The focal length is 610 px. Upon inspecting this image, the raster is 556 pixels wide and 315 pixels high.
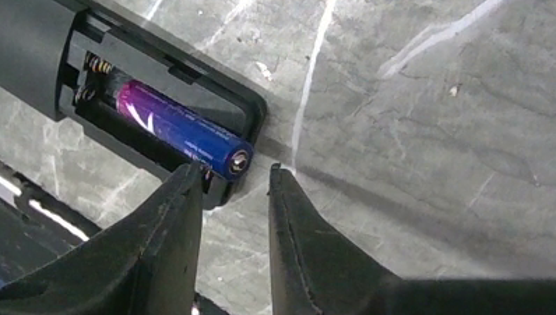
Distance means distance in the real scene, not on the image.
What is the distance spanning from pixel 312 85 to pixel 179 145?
0.04 metres

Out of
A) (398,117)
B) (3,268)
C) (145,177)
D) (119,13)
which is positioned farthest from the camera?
(3,268)

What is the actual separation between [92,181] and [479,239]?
0.12 metres

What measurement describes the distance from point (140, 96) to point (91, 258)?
0.252 feet

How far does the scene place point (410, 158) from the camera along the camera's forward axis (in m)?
0.14

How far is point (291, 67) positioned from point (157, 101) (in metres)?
0.04

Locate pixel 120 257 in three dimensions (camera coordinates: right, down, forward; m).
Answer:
(-0.023, 0.014, 0.089)

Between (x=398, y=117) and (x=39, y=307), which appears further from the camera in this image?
(x=398, y=117)

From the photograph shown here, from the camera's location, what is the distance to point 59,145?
0.665 ft

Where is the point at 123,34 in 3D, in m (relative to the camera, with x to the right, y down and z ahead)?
(-0.041, -0.033, 0.158)

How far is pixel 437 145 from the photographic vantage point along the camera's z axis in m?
0.14

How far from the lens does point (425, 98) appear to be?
0.14 metres

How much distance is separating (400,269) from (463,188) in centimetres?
3.2

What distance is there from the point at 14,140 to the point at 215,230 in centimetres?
8.4

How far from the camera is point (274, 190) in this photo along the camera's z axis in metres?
0.12

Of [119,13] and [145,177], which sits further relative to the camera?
[145,177]

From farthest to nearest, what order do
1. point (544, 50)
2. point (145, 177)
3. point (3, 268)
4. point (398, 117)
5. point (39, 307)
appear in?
point (3, 268) > point (145, 177) > point (398, 117) > point (544, 50) > point (39, 307)

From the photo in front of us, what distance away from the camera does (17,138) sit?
8.36 inches

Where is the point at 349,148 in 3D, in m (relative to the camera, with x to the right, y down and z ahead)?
(0.018, -0.003, 0.151)

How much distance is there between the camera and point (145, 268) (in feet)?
0.28

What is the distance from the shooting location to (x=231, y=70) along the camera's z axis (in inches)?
6.11

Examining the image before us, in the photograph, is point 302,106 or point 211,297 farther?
point 211,297

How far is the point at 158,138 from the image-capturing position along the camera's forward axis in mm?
169
